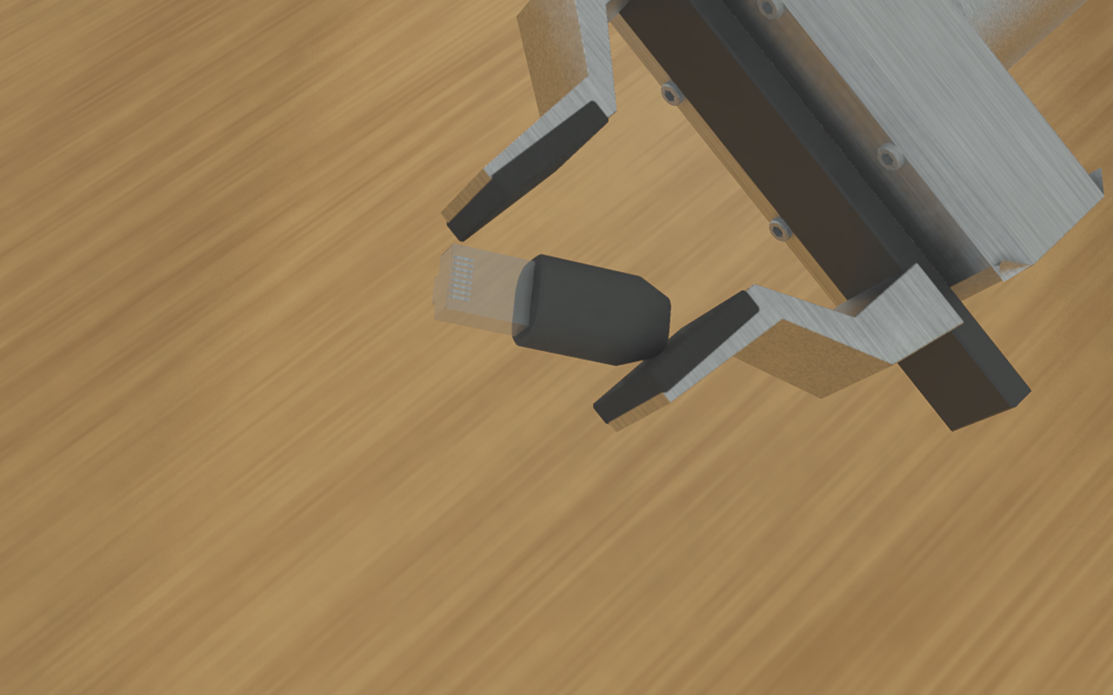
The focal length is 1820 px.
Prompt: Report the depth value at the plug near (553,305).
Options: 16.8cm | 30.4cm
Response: 30.4cm

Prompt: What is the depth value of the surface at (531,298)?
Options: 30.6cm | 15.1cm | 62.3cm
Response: 30.6cm

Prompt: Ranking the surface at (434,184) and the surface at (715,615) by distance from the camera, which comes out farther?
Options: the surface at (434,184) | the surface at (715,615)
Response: the surface at (434,184)

